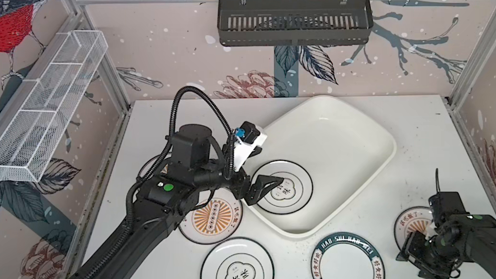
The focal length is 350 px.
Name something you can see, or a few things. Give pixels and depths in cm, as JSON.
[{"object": "white plastic bin", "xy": [345, 153], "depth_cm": 109.4}, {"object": "green rim plate front", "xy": [347, 269], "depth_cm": 86.1}]
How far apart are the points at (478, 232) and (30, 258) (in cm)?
94.8
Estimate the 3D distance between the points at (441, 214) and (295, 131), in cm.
48.8
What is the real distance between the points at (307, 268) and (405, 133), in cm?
56.5
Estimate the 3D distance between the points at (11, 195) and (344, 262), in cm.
78.1
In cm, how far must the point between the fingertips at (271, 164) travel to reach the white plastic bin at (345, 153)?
41.8
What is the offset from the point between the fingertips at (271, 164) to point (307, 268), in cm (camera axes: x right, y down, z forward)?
9.0, 26.9, 11.4
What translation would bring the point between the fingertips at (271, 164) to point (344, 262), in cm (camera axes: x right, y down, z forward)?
18.2, 25.5, 12.1
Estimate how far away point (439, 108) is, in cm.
122.2
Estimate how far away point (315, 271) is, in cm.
85.0
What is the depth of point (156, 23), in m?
1.043
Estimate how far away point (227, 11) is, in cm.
95.6
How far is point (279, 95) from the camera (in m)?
1.263
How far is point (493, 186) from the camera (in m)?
1.063
